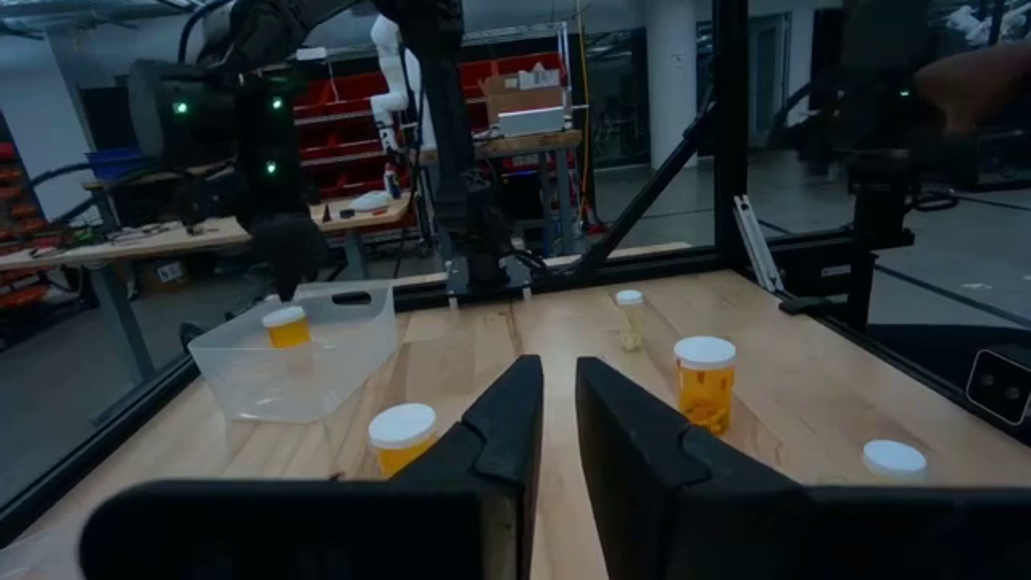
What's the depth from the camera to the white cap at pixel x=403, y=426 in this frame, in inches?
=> 13.7 in
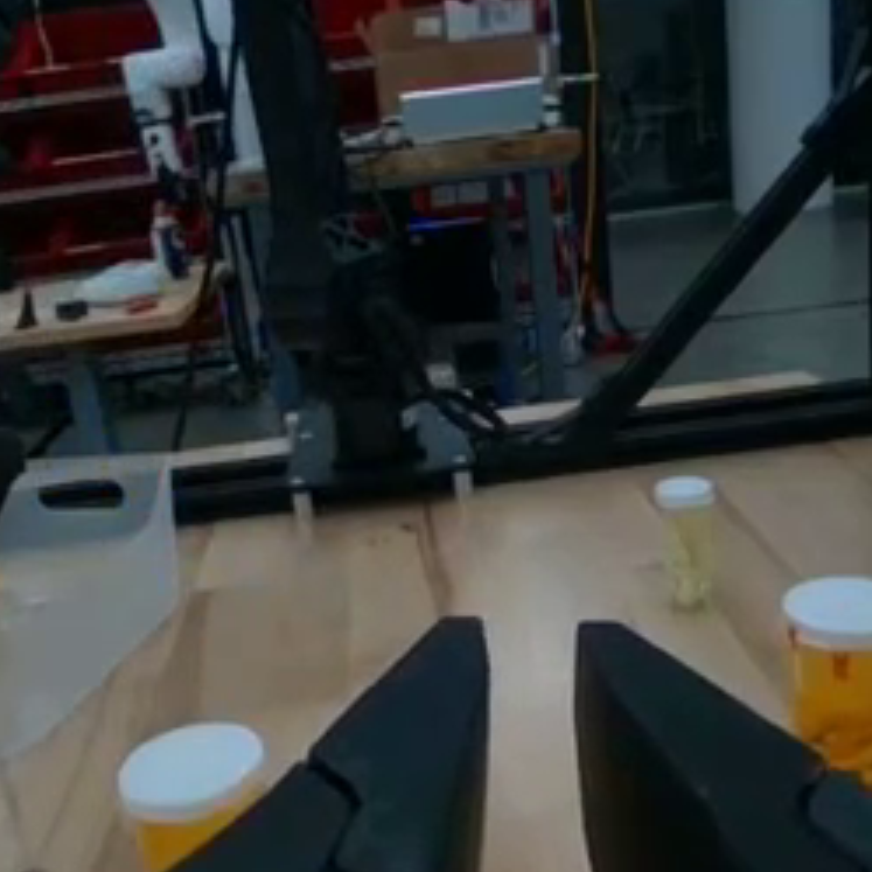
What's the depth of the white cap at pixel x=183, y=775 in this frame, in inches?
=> 13.6 in
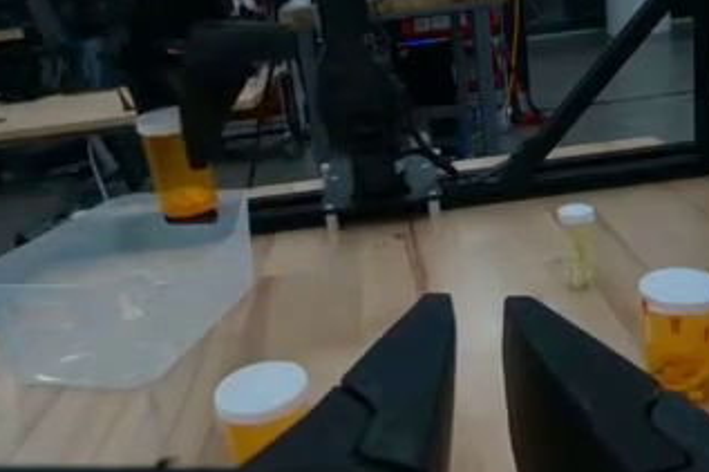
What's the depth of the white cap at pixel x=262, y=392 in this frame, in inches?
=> 13.7 in
